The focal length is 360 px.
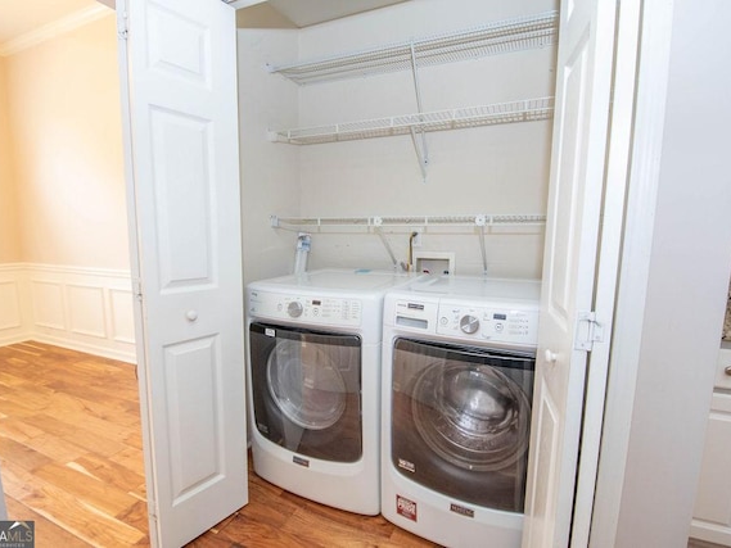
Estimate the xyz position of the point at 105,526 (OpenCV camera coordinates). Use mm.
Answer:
(-1058, 1032, 1454)

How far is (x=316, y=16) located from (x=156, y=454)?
7.72ft

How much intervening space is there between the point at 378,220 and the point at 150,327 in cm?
116

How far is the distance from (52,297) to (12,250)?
2.20 feet

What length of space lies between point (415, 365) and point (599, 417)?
676 mm

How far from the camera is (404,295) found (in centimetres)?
136

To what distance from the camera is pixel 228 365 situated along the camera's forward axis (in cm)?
146

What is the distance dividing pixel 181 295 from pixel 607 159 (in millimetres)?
1303

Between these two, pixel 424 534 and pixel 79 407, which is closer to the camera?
pixel 424 534

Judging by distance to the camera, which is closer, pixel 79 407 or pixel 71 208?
pixel 79 407

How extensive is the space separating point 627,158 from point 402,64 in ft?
5.38

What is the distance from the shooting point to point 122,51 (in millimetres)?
1121

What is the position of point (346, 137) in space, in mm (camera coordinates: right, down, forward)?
(-117, -826, 2171)

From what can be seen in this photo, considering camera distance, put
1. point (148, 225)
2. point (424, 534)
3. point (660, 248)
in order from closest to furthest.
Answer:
1. point (660, 248)
2. point (148, 225)
3. point (424, 534)

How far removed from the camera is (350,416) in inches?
57.3

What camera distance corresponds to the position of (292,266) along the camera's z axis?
2261mm

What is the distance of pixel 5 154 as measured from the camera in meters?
3.57

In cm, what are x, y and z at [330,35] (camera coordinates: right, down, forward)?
(-21, -144, 216)

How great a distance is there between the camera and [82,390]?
8.70ft

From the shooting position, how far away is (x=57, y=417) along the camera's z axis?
7.45 feet

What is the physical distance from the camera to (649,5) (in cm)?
63

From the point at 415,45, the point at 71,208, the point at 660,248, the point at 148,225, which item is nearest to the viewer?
the point at 660,248

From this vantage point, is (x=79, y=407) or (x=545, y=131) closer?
(x=545, y=131)
